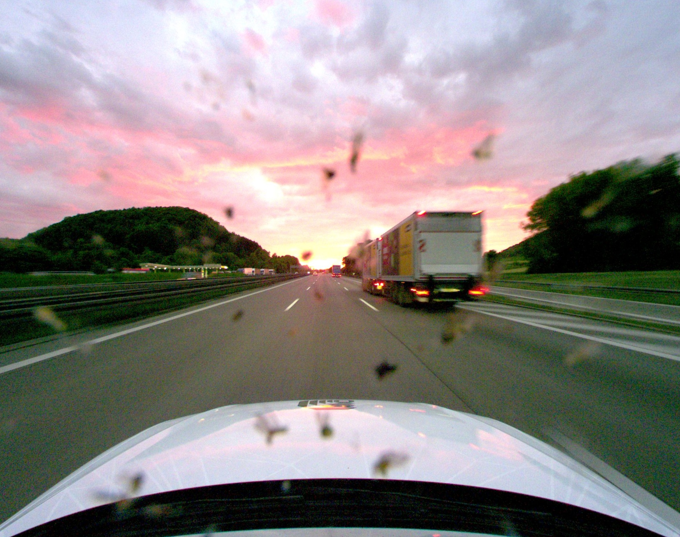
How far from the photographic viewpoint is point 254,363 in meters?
5.87

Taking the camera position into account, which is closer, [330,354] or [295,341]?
[330,354]

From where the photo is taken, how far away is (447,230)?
12046mm

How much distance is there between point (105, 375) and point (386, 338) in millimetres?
5615

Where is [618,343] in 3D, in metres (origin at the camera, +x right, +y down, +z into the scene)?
(5.93, 1.59, 7.73)

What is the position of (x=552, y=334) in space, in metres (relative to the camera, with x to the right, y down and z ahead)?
(5.15, 1.60, 8.74)

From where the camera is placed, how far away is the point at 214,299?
21174 millimetres

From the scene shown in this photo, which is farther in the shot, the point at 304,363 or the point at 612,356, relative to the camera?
the point at 612,356

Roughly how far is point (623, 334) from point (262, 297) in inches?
724

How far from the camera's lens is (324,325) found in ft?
33.7

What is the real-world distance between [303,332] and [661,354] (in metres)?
7.26

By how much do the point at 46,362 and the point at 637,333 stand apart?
12.9 m

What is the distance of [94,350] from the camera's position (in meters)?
7.00

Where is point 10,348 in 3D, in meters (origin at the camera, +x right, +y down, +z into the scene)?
(-6.77, 1.62, 6.70)

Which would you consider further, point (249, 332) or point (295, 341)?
point (249, 332)

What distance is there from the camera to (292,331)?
362 inches

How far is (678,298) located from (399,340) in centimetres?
1910

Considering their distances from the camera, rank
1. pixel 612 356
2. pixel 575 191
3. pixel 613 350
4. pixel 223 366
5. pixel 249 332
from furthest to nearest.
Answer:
pixel 575 191, pixel 249 332, pixel 613 350, pixel 612 356, pixel 223 366

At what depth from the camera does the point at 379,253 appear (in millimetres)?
20995

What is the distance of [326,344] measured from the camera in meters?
7.62

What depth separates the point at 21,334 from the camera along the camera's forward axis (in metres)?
7.45

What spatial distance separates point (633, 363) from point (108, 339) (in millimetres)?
10688

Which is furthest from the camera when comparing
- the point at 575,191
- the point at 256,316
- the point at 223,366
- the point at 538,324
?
the point at 575,191
